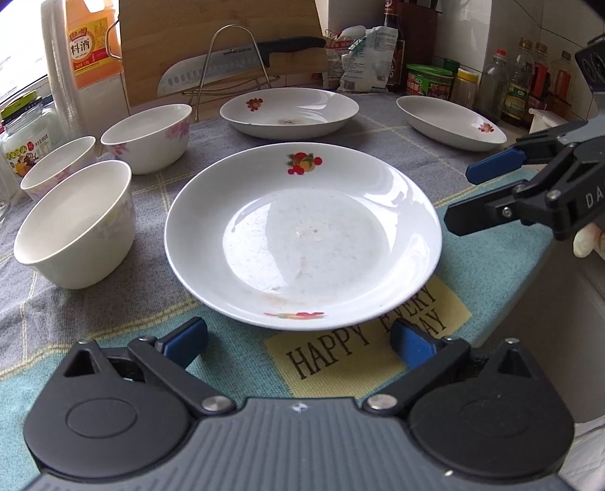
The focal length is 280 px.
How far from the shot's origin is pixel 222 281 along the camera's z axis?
15.3cm

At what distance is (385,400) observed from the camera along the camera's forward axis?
2.39 inches

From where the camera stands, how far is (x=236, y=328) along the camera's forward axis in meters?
0.15

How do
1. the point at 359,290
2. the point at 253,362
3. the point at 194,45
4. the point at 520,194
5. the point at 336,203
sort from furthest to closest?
the point at 194,45 → the point at 336,203 → the point at 359,290 → the point at 253,362 → the point at 520,194

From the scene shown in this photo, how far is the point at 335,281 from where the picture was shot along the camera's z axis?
167 mm

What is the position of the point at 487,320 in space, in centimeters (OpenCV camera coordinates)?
(12.2, 4.4, 14.9)

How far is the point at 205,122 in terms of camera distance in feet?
1.22

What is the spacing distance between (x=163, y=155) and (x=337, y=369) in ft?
0.84

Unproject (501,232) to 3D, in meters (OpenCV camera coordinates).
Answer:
(0.185, -0.018, 0.208)

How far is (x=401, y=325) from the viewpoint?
0.13m

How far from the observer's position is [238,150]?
29.8 centimetres

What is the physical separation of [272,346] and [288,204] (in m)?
0.12

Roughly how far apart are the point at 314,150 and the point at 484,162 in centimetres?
14.9

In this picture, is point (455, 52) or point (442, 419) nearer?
point (442, 419)

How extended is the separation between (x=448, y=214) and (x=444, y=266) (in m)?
0.06

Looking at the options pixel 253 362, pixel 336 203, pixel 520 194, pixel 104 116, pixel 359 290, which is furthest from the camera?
pixel 104 116

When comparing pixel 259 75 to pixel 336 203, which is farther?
pixel 259 75

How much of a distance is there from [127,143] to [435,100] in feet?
1.54

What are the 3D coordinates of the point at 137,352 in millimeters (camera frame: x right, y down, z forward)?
(-56, 35, 81)

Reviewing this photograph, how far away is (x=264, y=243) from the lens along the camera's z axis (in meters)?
0.19

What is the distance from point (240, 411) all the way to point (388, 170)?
204mm

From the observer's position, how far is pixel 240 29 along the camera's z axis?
34.4 cm

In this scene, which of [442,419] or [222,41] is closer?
[442,419]
